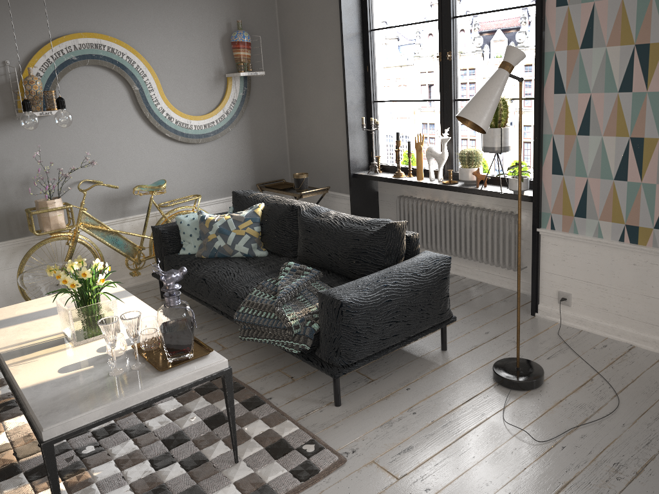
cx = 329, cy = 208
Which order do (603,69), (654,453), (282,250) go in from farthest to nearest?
1. (282,250)
2. (603,69)
3. (654,453)

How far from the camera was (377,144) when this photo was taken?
5.01m

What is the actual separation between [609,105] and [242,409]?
8.40 feet

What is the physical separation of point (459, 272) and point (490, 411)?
6.32ft

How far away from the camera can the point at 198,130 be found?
501 centimetres

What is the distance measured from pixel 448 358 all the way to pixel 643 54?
194 centimetres

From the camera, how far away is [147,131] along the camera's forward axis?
4.76m

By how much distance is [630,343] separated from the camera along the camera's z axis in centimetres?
329

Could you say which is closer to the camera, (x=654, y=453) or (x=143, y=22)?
(x=654, y=453)

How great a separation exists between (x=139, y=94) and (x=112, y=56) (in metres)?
0.35

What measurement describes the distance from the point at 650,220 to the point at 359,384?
182 centimetres

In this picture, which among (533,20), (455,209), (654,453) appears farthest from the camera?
(533,20)

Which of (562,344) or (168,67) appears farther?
(168,67)

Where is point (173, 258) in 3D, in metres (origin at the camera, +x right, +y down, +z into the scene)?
(-1.15, 0.37, 4.20)

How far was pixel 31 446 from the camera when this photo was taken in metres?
2.66

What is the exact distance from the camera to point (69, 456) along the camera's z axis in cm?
256

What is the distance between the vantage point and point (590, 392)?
2837 millimetres

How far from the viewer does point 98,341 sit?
2.58 meters

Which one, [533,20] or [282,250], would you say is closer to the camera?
[282,250]

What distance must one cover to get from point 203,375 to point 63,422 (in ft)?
1.73

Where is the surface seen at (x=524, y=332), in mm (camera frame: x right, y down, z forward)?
(1209, 773, 3524)

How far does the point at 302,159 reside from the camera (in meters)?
5.52

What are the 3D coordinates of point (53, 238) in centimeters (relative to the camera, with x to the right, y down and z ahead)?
(-204, 22, 421)
